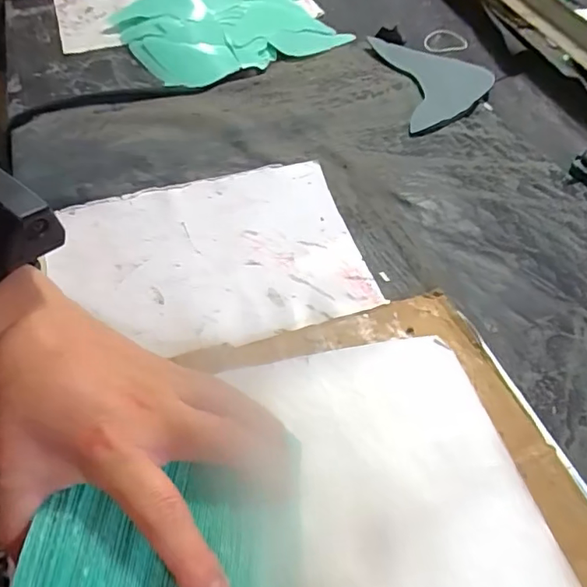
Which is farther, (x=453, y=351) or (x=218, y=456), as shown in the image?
(x=453, y=351)

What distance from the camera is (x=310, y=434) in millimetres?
335

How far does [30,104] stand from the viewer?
55.1 cm

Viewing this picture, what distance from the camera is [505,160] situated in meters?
0.52

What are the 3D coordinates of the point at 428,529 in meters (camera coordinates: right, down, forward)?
(0.079, 0.138, 0.306)

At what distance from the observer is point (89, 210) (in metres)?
0.46

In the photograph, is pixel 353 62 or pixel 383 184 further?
pixel 353 62

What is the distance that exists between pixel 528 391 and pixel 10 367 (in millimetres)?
329

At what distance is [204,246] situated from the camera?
1.463ft

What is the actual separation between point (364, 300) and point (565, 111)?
1.161 feet

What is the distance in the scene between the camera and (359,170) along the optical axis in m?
0.51

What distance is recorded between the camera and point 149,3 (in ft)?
2.10

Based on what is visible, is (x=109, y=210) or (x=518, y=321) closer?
(x=518, y=321)

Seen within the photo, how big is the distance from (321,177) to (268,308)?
15.7 centimetres

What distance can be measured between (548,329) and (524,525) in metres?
0.16

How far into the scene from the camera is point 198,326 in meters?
0.40

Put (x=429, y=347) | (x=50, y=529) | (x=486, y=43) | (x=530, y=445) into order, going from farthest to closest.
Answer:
(x=486, y=43) > (x=429, y=347) > (x=530, y=445) > (x=50, y=529)

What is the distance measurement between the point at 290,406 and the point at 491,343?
164 mm

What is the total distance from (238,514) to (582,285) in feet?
1.12

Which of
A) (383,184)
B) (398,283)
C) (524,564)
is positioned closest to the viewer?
(524,564)

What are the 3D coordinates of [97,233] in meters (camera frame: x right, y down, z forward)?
(-0.169, -0.051, 0.450)

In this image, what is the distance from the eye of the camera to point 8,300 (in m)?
0.25

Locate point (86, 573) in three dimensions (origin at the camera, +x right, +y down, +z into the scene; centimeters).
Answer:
(-9.0, 12.2, 22.7)
